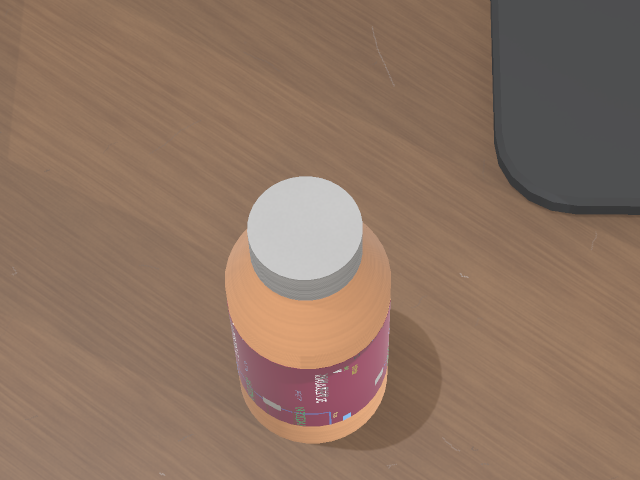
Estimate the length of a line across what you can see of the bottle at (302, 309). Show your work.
Real size: about 4.4 cm
Opposite edges: (228, 309), (389, 309)
Apparent size = 389 - 228 = 161 px
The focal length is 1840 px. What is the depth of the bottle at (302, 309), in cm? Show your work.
Depth = focal length * real size / apparent size = 1840 * 4.4 / 161 = 50.3 cm
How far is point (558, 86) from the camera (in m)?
0.600
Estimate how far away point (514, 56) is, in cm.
60.5
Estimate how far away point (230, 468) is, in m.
0.555
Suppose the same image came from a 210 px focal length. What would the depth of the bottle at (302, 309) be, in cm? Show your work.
Depth = focal length * real size / apparent size = 210 * 4.4 / 161 = 5.7 cm
